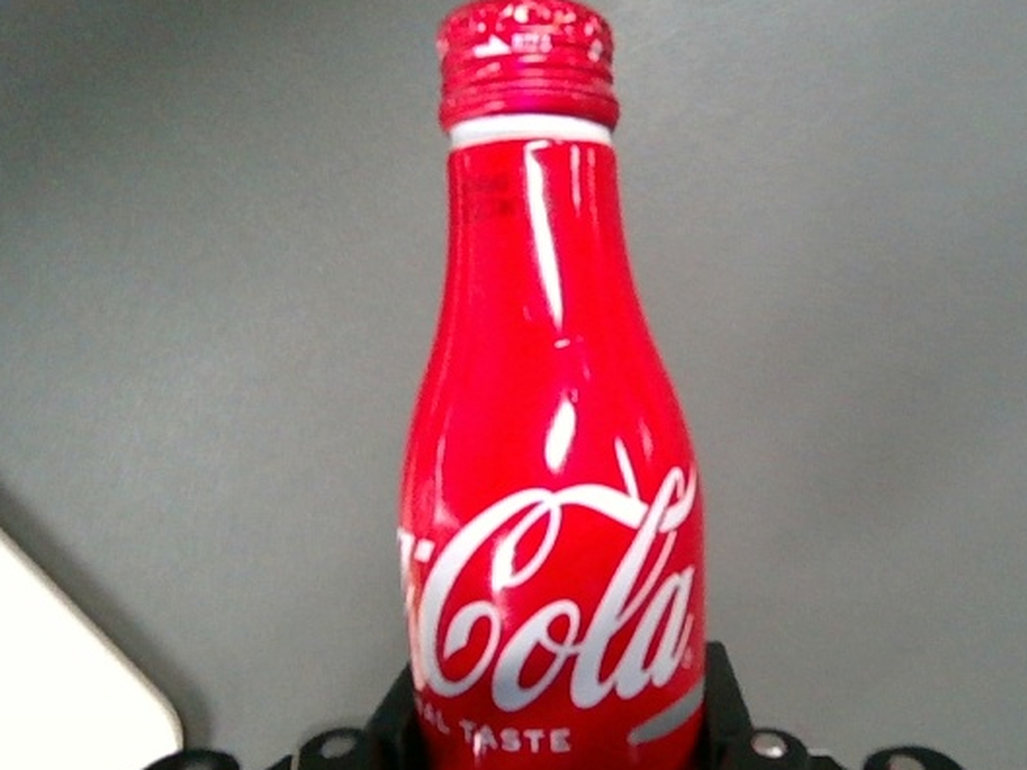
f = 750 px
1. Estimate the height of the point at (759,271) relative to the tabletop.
0.0 centimeters
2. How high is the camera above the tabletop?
32.8 centimeters
